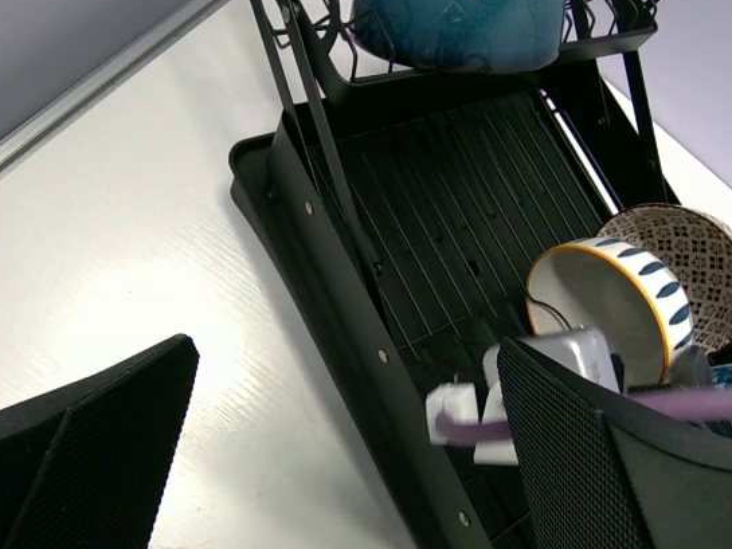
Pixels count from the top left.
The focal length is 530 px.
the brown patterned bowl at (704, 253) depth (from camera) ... 14 inches
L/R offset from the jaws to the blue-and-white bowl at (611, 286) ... right 7 inches
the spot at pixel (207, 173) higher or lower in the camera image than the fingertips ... higher
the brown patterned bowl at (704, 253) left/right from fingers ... right 9 inches
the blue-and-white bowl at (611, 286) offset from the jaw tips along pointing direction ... 5 inches
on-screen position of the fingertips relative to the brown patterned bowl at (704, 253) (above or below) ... below
